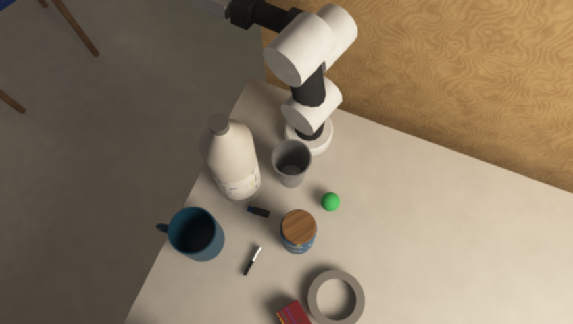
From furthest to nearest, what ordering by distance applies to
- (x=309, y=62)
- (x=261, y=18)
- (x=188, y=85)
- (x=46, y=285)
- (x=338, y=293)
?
(x=188, y=85) > (x=46, y=285) > (x=338, y=293) > (x=261, y=18) > (x=309, y=62)

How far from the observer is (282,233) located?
0.73 m

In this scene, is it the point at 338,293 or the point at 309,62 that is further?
the point at 338,293

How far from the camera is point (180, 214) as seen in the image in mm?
771

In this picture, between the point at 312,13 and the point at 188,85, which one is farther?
the point at 188,85

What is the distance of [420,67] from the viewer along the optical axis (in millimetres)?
872

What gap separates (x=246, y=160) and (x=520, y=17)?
49.7cm

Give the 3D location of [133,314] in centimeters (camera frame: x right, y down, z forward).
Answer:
(-29.6, 29.6, 80.1)

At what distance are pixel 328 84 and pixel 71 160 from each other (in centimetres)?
128.1

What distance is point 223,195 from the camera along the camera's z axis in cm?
86.7

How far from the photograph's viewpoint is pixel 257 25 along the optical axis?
6.074 ft

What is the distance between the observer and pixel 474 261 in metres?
0.83

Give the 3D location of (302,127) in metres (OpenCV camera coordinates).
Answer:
(0.030, -0.066, 0.794)

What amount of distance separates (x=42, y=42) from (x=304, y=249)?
1680 mm

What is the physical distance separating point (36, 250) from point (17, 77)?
76.5 cm

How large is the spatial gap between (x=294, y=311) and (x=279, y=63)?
1.466ft

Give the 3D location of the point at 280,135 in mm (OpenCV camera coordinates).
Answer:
(-14, -60, 929)

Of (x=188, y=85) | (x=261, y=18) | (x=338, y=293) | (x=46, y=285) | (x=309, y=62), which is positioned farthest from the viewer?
(x=188, y=85)

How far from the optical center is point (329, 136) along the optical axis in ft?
2.92

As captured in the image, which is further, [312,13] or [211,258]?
[211,258]

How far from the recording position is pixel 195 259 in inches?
31.61

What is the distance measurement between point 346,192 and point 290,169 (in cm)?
13.0

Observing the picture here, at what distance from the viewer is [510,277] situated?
82.1cm
